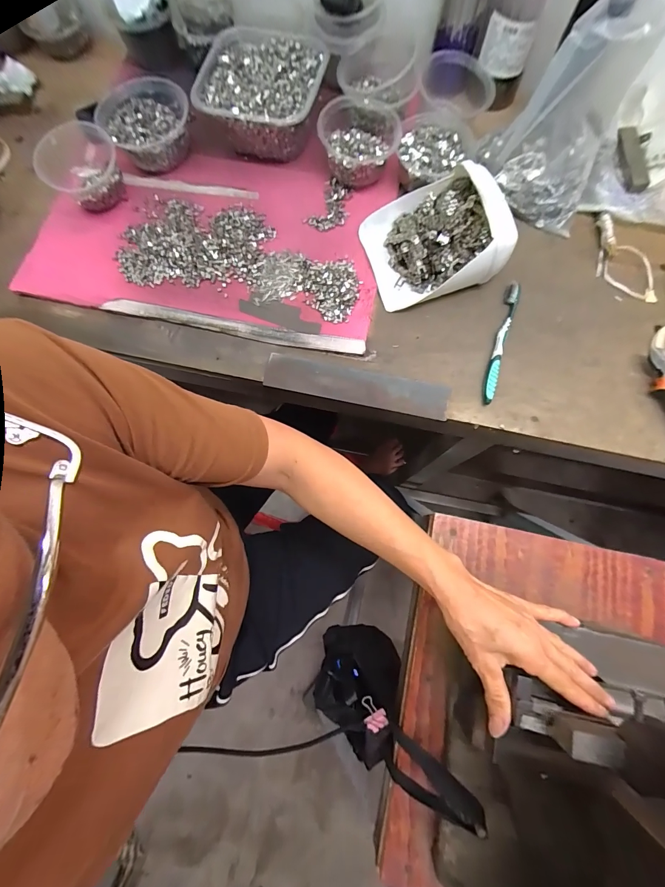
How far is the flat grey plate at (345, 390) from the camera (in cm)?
47.2
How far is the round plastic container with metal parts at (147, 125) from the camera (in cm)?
53.6
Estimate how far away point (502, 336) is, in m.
0.472
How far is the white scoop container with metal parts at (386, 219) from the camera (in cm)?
47.3
